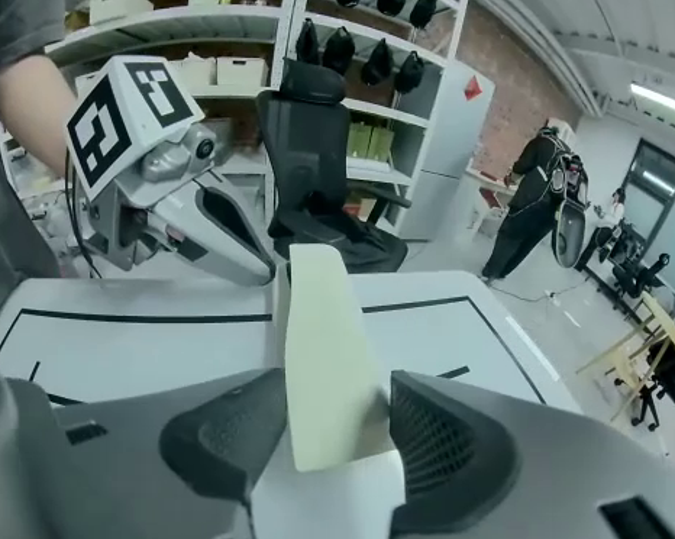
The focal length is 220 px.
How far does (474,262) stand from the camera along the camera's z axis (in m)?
1.95

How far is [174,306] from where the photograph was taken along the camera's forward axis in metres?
0.16

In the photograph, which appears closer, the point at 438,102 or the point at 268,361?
the point at 268,361

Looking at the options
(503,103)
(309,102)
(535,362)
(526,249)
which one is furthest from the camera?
(503,103)

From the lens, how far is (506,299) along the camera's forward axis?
5.221ft

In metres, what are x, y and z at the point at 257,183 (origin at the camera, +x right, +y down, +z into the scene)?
(-0.514, -0.547, 1.292)

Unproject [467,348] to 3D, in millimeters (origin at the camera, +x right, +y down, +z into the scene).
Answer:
(120, 74, 179)

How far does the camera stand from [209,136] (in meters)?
0.15

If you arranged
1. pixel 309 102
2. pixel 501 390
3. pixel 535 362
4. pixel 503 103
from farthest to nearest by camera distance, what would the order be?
1. pixel 503 103
2. pixel 309 102
3. pixel 535 362
4. pixel 501 390

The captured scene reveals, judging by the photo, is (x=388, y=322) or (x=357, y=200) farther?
(x=357, y=200)

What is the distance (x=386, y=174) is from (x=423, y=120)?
17.67 inches

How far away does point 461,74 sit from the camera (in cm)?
106.5

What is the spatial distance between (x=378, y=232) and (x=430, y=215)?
3.587 feet

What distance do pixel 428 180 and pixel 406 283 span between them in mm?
1672

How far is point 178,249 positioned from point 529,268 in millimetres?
3050

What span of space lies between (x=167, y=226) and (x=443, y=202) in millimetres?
2064

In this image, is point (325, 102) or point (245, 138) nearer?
point (325, 102)

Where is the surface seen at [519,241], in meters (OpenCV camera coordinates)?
(1.400, -0.212, 1.380)

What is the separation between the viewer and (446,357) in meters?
0.17

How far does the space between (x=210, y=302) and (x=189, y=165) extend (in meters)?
0.12

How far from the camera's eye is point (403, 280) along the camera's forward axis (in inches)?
9.50

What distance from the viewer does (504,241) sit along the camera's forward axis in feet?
4.77

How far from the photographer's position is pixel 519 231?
132.7 cm
